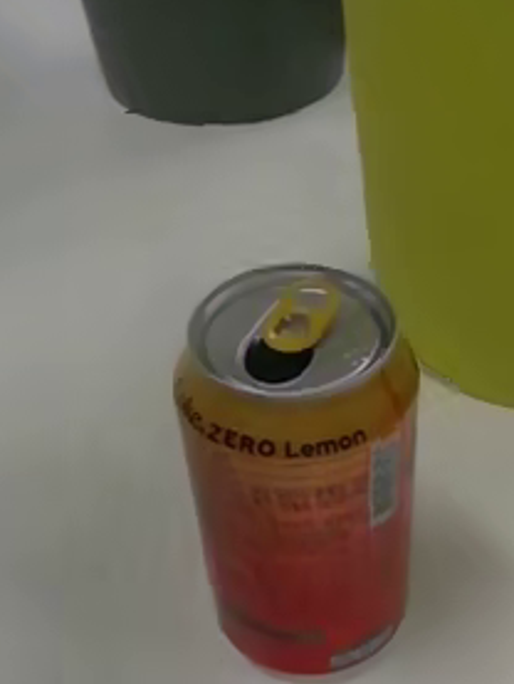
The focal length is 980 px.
Along the camera's viewing axis, the point at [134, 329] is 46 centimetres out.
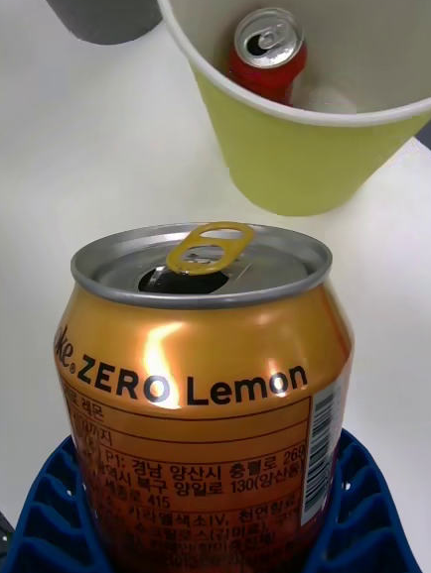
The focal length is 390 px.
Along the camera's viewing axis, the point at [20, 170] is 47 centimetres out.
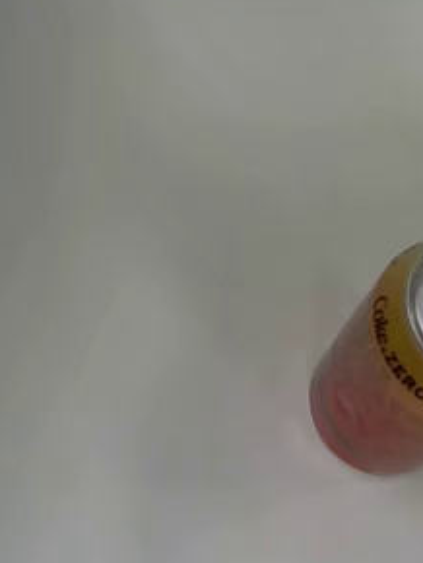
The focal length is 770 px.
Along the camera's viewing axis, the point at [10, 365] is 34 centimetres out.
